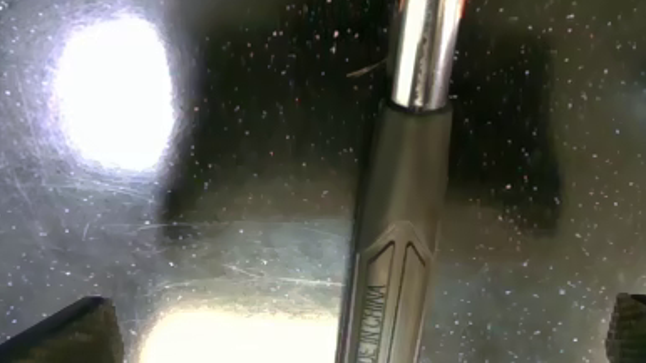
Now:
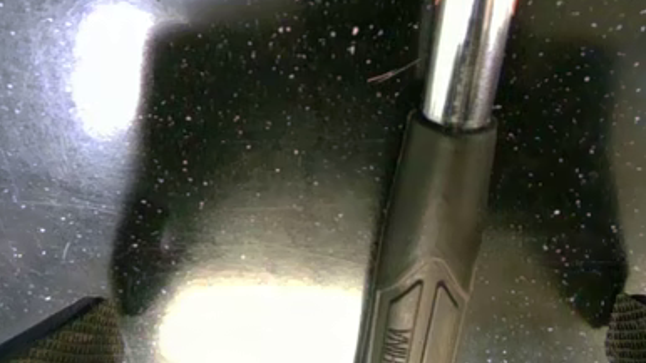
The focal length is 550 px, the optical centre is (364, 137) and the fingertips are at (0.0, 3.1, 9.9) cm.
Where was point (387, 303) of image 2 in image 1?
[365, 263]
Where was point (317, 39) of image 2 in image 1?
[304, 41]
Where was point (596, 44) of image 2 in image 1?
[533, 43]
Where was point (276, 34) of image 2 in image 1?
[271, 37]
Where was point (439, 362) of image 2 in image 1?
[410, 316]
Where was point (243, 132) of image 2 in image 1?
[242, 121]
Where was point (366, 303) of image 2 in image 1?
[348, 271]
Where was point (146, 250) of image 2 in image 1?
[156, 226]
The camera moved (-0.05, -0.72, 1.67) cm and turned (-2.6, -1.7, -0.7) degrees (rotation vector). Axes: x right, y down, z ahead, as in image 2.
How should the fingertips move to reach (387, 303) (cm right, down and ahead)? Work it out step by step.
Match in image 1: (365, 263)
Lens distortion: small
Without the rotation = (365, 263) rotated by (2.6, 1.7, 0.7) degrees = (380, 237)
Disparity in y = 237 - 303 = -66 px
Pixels from centre = 237 - 137 = 100 px
Depth = (focal length * move down - pixels from centre * move ahead) / disparity = (550 * (-0.72) - 100 * 1.67) / (-66) = (-396 - 167) / (-66) = -563 / (-66) = 8.5 cm
Right of the camera = (x - centre x) * depth / focal length = (387 - 364) * 8.5 / 550 = 0.4 cm
Down from the camera = (y - centre y) * depth / focal length = (303 - 137) * 8.5 / 550 = 2.6 cm
From the fingertips = (right, down, depth) - fingertips = (0.4, 2.6, 8.5) - (0.0, 3.1, 9.9) = (0.4, -0.5, -1.4) cm
Is that point where the fingertips would close? maybe
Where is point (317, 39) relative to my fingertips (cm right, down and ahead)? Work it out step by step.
Match in image 1: (304, 41)
Lens distortion: small
Without the rotation = (304, 41) rotated by (2.6, 1.7, 0.7) degrees = (321, 15)
Disparity in y = 15 - 39 = -24 px
Pixels from centre = 15 - 137 = -122 px
Depth = (focal length * move down - pixels from centre * move ahead) / disparity = (550 * (-0.72) - (-122) * 1.67) / (-24) = (-396 - (-203.74)) / (-24) = -192.26 / (-24) = 8.0 cm
Right of the camera = (x - centre x) * depth / focal length = (317 - 364) * 8.0 / 550 = -0.7 cm
Down from the camera = (y - centre y) * depth / focal length = (39 - 137) * 8.0 / 550 = -1.4 cm
From the fingertips = (right, down, depth) - fingertips = (-0.7, -1.4, 8.0) - (0.0, 3.1, 9.9) = (-0.7, -4.5, -1.9) cm
Is that point where the fingertips would close? no
